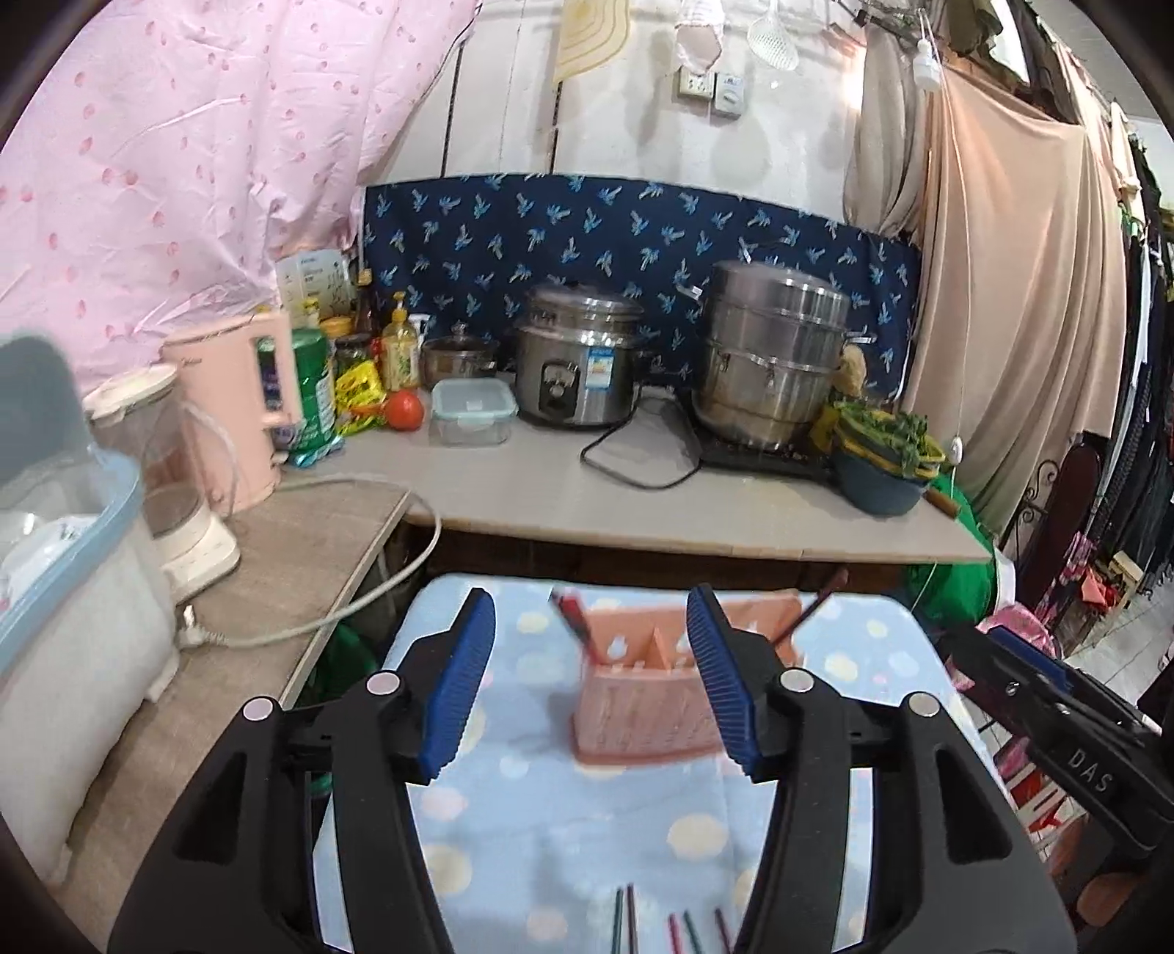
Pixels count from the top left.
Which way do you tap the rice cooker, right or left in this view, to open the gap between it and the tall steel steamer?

left

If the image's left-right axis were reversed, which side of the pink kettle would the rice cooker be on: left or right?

left

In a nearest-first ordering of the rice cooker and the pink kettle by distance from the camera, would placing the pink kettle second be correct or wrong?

wrong

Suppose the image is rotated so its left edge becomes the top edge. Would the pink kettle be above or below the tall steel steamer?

above

